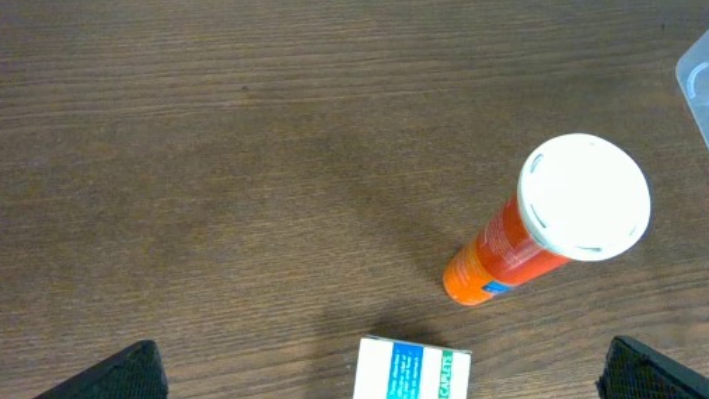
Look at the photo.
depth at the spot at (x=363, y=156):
268 mm
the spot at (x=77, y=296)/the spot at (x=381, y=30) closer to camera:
The spot at (x=77, y=296)
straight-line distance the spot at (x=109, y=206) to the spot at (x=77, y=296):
50 mm
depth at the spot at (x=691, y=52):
261 mm
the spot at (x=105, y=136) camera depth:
275 mm
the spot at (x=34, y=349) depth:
235 mm
